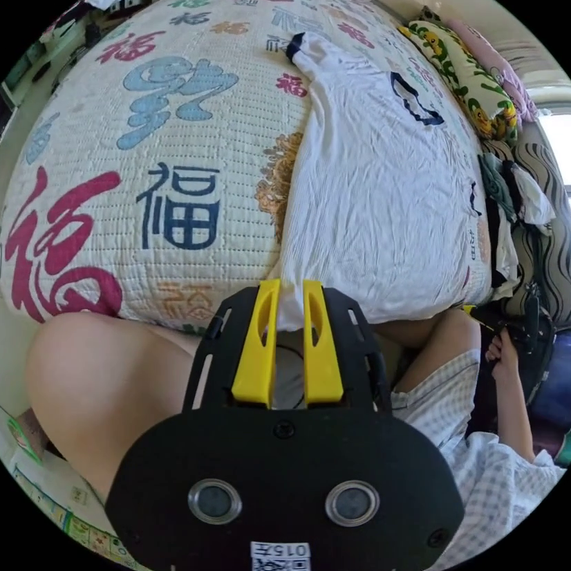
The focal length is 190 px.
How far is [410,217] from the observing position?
0.236 m

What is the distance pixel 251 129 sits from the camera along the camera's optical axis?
154mm

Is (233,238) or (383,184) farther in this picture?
(383,184)

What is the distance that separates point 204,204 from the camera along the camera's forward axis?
142 millimetres

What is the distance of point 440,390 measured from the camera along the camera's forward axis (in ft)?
0.852

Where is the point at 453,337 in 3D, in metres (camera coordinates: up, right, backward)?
(-0.120, 0.370, -0.321)

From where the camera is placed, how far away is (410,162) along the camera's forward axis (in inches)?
9.27

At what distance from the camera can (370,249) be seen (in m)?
0.208

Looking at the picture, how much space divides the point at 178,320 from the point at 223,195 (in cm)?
11.6

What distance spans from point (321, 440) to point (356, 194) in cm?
22.6

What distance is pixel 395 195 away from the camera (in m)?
0.222

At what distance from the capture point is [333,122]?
0.185m

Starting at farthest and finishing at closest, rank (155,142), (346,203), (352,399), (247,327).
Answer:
(346,203)
(155,142)
(247,327)
(352,399)

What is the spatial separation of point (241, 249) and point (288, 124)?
0.152 meters

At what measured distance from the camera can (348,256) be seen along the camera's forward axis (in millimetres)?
197

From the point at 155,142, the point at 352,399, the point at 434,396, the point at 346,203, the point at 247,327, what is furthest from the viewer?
the point at 434,396

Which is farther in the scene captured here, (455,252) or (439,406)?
(455,252)

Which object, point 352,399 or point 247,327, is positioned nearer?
point 352,399

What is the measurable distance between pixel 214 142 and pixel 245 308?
156mm

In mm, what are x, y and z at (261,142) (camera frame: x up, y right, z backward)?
(141, -25, -160)

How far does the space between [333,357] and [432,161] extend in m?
0.423

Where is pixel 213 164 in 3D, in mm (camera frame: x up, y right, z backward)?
(105, -64, -144)

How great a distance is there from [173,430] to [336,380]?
0.058 m
